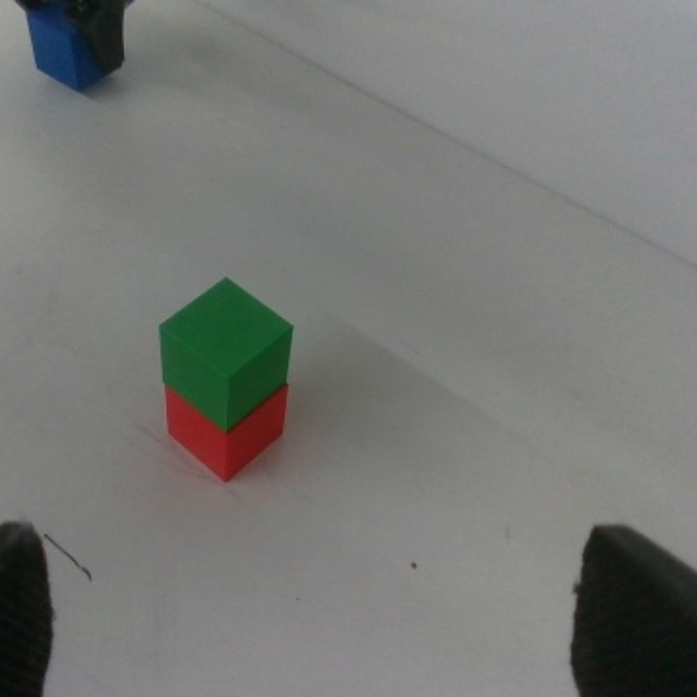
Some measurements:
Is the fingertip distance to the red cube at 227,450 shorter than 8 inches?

no

